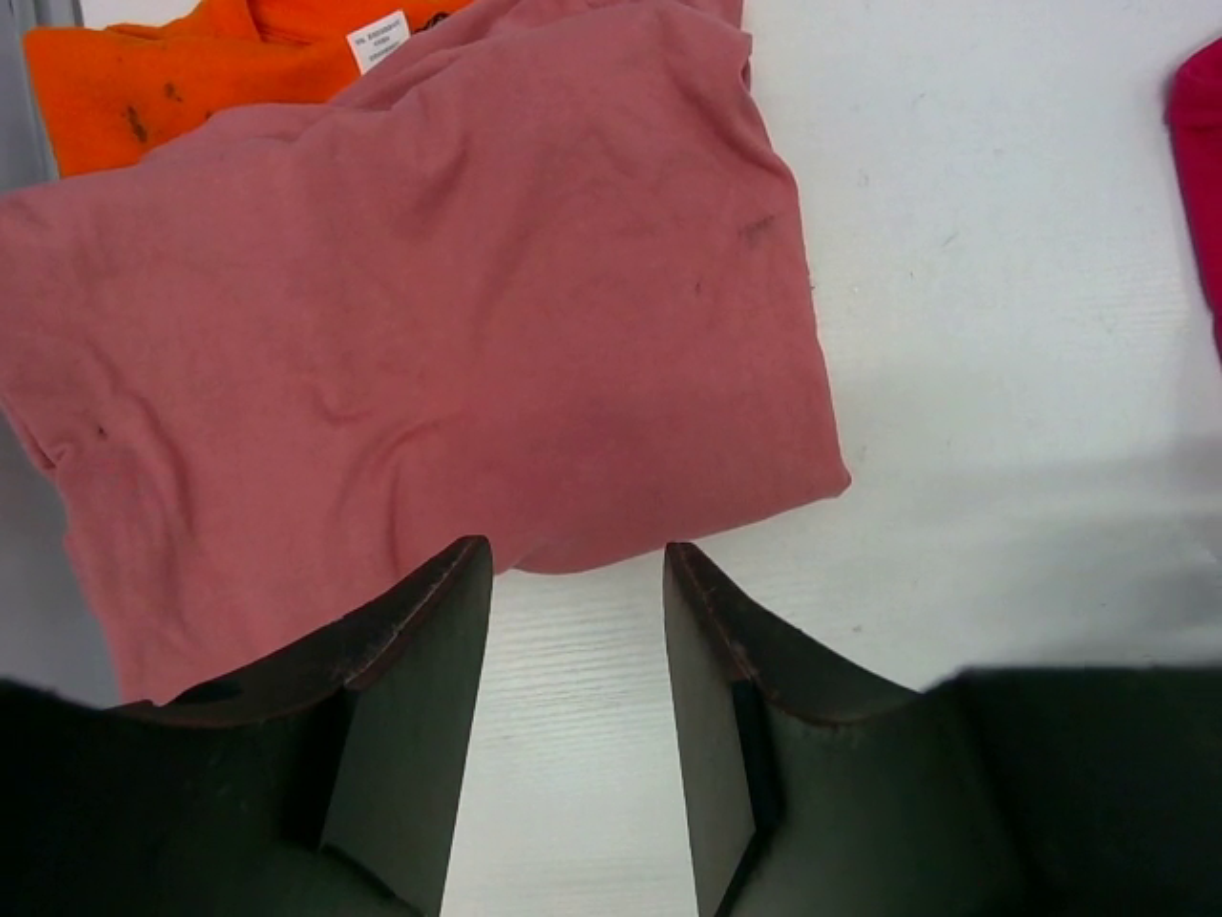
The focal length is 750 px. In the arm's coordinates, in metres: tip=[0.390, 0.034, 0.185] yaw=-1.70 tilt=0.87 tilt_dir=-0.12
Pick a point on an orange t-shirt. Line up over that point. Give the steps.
Orange t-shirt: pixel (121, 90)
Where the gripper would land: (594, 514)
Gap right in the image ≈ -0.179 m
Gap up in the image ≈ 0.158 m
Image right, in the arm's axes = (cos(yaw), sin(yaw)) = (cos(-1.70), sin(-1.70)) = (-0.129, -0.992)
Image up, in the arm's axes = (-sin(yaw), cos(yaw)) = (0.992, -0.129)
Move = gap right × image right + gap up × image up = -0.179 × (-0.129, -0.992) + 0.158 × (0.992, -0.129) = (0.180, 0.157) m
New position = tip + move = (0.390, 0.034) + (0.180, 0.157) = (0.570, 0.191) m
Distance to move = √(0.180² + 0.157²) = 0.239 m
Lined up already (within 0.02 m)? 0.239 ≥ 0.02, so no
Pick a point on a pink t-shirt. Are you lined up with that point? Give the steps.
Pink t-shirt: pixel (482, 295)
Where the gripper would land: (594, 514)
Gap right in the image ≈ -0.042 m
Gap up in the image ≈ 0.080 m
Image right, in the arm's axes = (cos(yaw), sin(yaw)) = (cos(-1.70), sin(-1.70)) = (-0.129, -0.992)
Image up, in the arm's axes = (-sin(yaw), cos(yaw)) = (0.992, -0.129)
Move = gap right × image right + gap up × image up = -0.042 × (-0.129, -0.992) + 0.080 × (0.992, -0.129) = (0.085, 0.031) m
New position = tip + move = (0.390, 0.034) + (0.085, 0.031) = (0.475, 0.065) m
Distance to move = √(0.085² + 0.031²) = 0.090 m
Lined up (within 0.02 m)? 0.090 ≥ 0.02, so no
